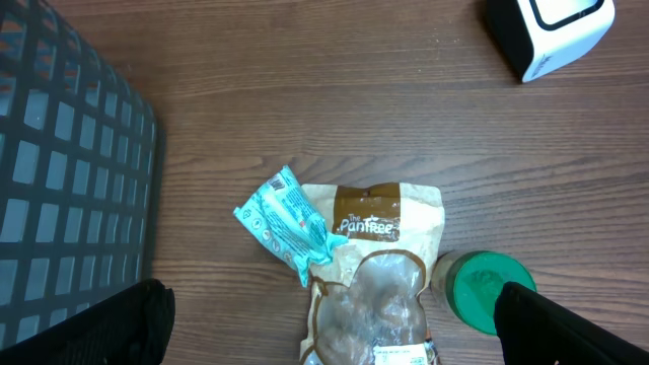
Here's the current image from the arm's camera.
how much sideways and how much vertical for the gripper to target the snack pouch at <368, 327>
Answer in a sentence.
The move is 1.6 inches right and 7.3 inches down.
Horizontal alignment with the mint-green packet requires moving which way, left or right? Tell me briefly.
The mint-green packet? left.
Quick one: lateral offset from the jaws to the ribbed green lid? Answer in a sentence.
I'd say 5.1 inches right.
